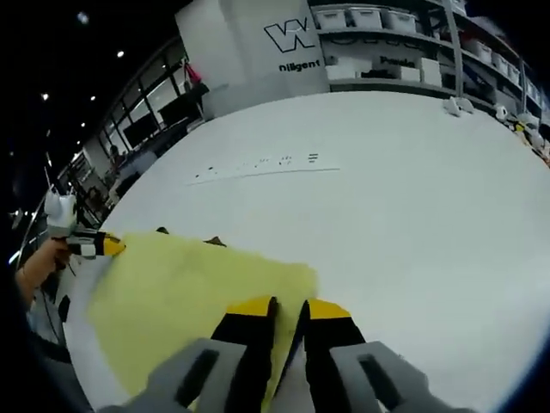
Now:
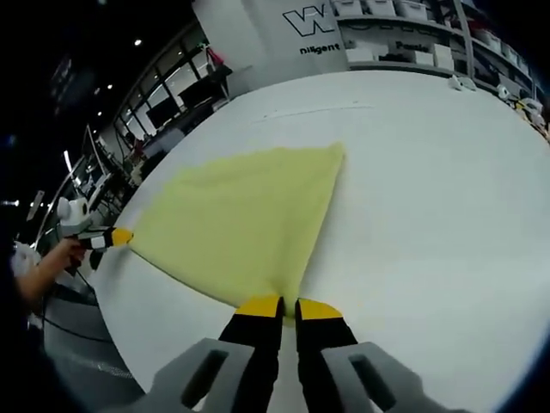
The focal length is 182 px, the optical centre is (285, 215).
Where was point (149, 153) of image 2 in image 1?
[125, 174]
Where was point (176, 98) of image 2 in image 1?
[156, 114]
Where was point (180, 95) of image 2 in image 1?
[159, 111]
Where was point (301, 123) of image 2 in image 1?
[227, 202]
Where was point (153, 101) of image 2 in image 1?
[135, 116]
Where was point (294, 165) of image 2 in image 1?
[183, 320]
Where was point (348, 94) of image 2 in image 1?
[310, 136]
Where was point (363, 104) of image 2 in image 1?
[326, 160]
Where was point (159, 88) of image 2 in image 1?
[141, 102]
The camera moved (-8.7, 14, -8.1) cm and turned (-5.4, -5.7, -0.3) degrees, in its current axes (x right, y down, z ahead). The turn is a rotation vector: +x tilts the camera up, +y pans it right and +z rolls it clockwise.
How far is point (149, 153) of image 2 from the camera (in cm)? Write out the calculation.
In image 1: (125, 174)
Lens distortion: too large to triangulate
Estimated depth ≈ 201.1 cm
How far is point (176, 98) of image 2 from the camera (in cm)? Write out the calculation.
In image 1: (156, 114)
Lens distortion: too large to triangulate
Estimated depth ≈ 287.9 cm
